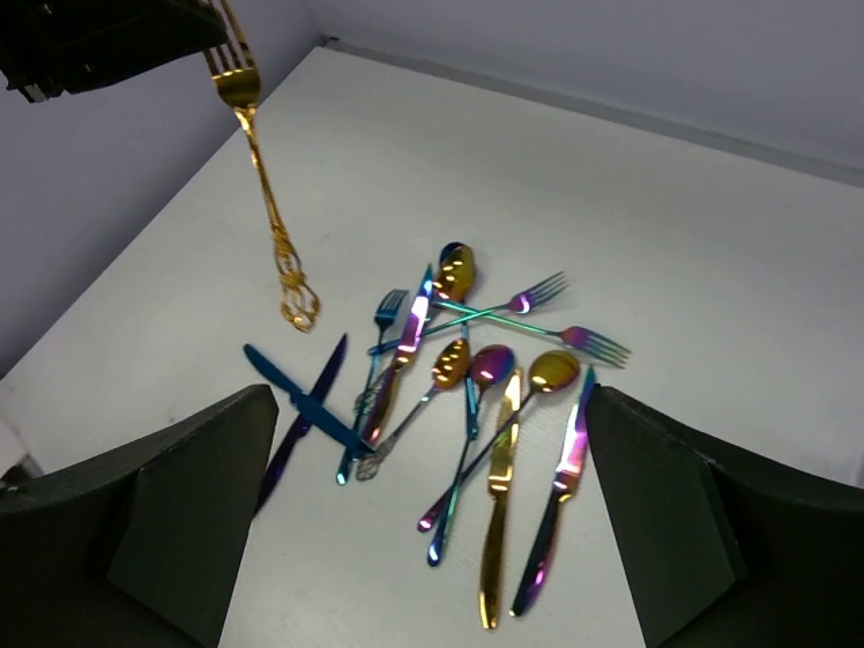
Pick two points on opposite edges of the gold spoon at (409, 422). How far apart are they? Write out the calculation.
True span: about 15.7 cm
Edges: (367, 479), (468, 344)
Span in the image = sqrt((468 - 367)^2 + (479 - 344)^2) = 169 px
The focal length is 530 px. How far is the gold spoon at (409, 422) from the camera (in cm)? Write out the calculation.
Distance = focal length * true span / span in the image = 530 * 15.7 / 169 = 49.2 cm
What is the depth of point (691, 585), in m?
0.088
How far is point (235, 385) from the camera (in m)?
0.584
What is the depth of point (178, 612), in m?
0.094
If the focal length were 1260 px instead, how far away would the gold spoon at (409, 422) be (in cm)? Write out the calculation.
Distance = focal length * true span / span in the image = 1260 * 15.7 / 169 = 117.1 cm
